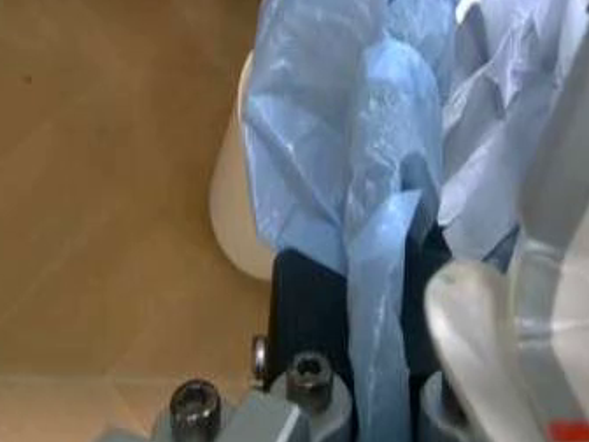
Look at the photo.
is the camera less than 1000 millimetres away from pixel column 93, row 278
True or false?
True.
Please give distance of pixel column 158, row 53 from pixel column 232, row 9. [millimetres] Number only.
167
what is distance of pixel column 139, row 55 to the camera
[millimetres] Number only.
971
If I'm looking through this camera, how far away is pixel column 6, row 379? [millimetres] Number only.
754
